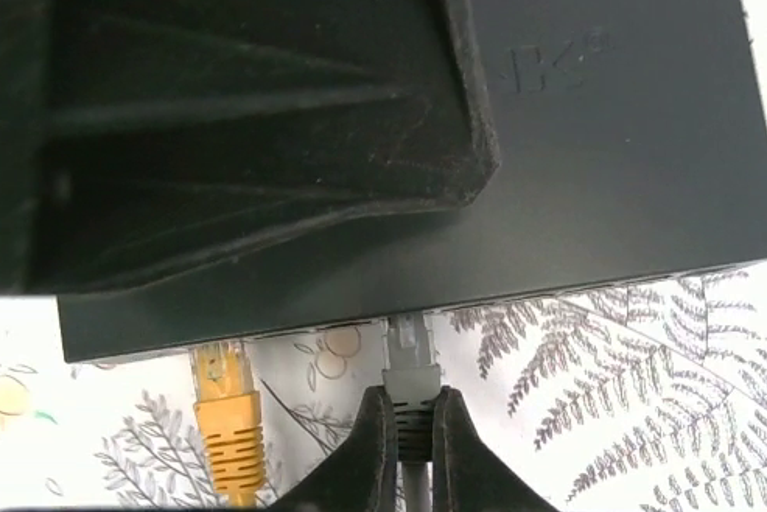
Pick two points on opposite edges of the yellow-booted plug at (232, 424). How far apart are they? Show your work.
True span ≈ 1.3 cm
Edge pixels: (199, 427), (260, 422)
Span in pixels = √((260 - 199)² + (427 - 422)²) = 61 px
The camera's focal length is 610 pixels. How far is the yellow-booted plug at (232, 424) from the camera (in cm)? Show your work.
Depth = focal length × true span / span in pixels = 610 × 1.3 / 61 = 13.0 cm
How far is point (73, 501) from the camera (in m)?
0.171
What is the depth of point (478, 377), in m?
0.171
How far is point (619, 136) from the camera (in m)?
0.140
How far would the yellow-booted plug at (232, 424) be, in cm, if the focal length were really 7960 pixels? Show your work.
Depth = focal length × true span / span in pixels = 7960 × 1.3 / 61 = 169.6 cm
